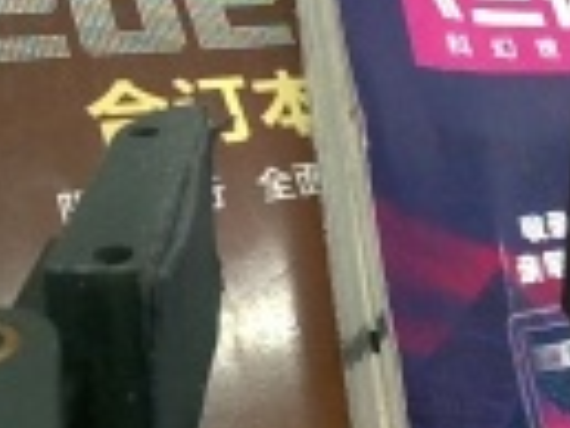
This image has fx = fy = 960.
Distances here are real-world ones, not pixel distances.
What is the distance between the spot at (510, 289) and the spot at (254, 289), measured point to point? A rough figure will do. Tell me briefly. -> It comes to 38 millimeters.
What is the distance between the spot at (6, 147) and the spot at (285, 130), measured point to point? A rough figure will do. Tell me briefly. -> It comes to 44 millimeters.
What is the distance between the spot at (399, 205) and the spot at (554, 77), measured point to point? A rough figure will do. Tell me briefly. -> It comes to 47 millimeters.
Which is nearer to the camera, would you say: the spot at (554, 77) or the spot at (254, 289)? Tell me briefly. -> The spot at (254, 289) is closer to the camera.
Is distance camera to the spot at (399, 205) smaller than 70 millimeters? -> no
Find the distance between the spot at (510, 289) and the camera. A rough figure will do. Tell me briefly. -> 143 millimeters from the camera.
